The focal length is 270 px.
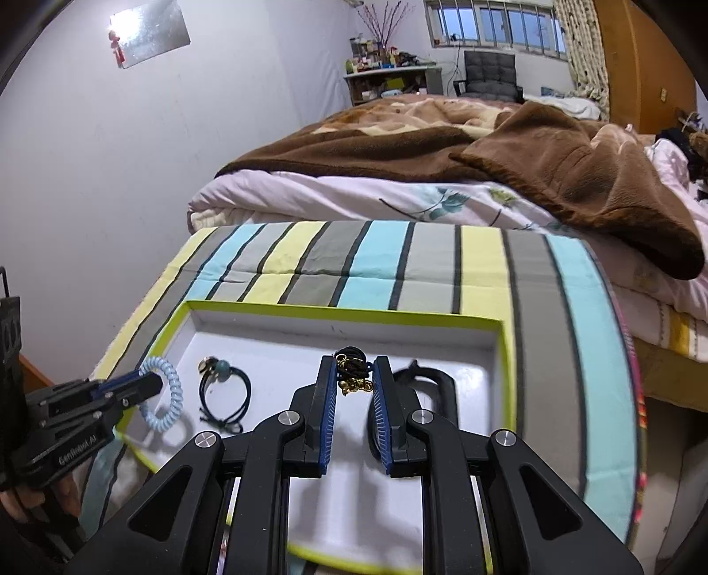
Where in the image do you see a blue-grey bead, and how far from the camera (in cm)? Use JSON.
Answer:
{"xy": [222, 369], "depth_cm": 19.8}

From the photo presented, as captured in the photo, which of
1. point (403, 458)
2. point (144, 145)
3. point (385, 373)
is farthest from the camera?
point (144, 145)

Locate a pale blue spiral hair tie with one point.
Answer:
(176,398)

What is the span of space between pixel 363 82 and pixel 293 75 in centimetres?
82.4

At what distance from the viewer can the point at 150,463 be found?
13.3 cm

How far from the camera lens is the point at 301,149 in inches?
23.58

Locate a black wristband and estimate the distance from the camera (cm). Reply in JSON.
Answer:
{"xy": [427, 381], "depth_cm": 17.1}

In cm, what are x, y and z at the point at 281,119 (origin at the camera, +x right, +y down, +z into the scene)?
(-45.6, -114.2, 144.0)

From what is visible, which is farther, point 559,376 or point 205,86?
point 205,86

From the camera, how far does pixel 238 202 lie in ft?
1.853

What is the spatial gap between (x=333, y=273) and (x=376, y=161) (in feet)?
1.409

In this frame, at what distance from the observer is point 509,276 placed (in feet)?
0.715

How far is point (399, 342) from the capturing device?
0.191 m

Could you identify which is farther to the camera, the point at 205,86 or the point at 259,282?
the point at 205,86

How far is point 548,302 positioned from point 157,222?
1402 mm

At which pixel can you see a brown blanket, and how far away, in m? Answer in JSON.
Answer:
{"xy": [531, 155], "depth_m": 0.395}

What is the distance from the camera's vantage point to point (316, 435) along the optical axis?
0.230 ft

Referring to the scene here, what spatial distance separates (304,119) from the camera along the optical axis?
160.2cm

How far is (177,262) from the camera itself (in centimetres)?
36.0

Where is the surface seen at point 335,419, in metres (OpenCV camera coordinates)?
(-0.011, 0.080, 0.166)

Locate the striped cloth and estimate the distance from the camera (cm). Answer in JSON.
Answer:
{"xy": [553, 309], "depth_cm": 18.3}

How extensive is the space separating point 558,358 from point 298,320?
0.203 m
